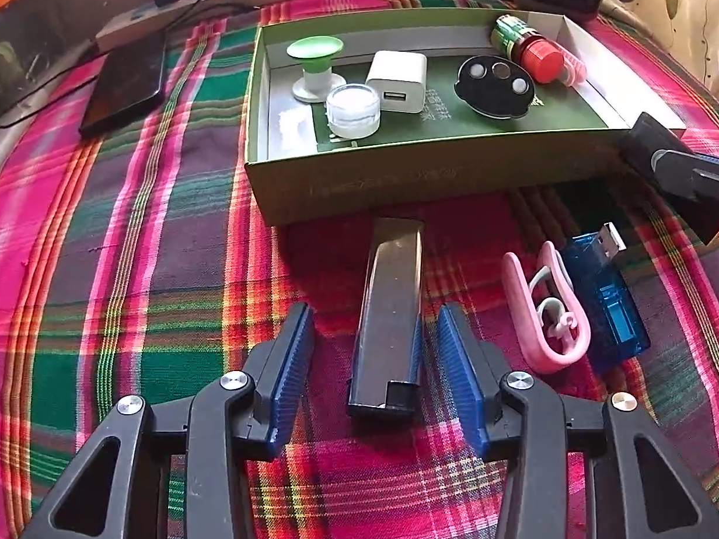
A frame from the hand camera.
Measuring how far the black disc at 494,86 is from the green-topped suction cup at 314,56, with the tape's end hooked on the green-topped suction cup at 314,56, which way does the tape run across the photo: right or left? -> right
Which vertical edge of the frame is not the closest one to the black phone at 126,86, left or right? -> right
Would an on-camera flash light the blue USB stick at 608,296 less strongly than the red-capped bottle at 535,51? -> no
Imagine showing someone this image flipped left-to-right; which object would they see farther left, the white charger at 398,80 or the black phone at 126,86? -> the white charger
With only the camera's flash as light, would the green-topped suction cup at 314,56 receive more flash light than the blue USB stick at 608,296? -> no
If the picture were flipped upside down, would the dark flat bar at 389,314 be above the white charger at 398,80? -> yes
